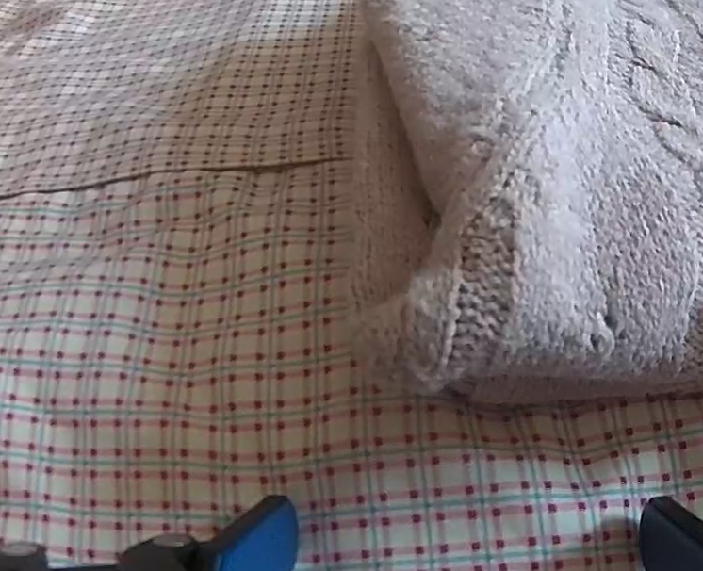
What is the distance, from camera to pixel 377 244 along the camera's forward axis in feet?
0.490

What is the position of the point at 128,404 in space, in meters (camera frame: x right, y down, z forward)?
(-0.058, 0.029, 0.171)

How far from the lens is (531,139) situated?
137 millimetres

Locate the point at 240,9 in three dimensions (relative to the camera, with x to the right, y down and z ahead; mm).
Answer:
(-56, -130, 313)

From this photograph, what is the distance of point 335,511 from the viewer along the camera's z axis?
149 mm

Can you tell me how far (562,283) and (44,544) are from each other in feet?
0.433

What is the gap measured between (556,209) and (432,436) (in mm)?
61

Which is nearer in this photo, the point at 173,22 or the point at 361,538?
the point at 361,538

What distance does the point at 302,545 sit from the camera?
145mm

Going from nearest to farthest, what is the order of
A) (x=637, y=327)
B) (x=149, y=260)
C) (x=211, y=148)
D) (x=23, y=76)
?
(x=637, y=327) < (x=149, y=260) < (x=211, y=148) < (x=23, y=76)

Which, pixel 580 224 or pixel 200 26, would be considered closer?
pixel 580 224

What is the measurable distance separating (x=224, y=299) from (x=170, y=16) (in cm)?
19.8

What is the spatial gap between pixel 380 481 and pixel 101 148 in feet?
0.528

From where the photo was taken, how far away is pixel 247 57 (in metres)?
0.278

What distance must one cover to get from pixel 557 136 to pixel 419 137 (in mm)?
31

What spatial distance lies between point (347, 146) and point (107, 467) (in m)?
0.126

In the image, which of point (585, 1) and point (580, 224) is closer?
point (580, 224)

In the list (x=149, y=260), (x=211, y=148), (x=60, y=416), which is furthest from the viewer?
(x=211, y=148)

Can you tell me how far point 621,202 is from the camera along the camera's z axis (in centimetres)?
13.0

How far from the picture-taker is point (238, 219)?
8.27 inches

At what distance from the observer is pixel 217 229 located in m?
0.209

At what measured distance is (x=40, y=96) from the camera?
28.3 cm

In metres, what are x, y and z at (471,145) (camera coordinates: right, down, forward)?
(0.024, -0.029, 0.140)
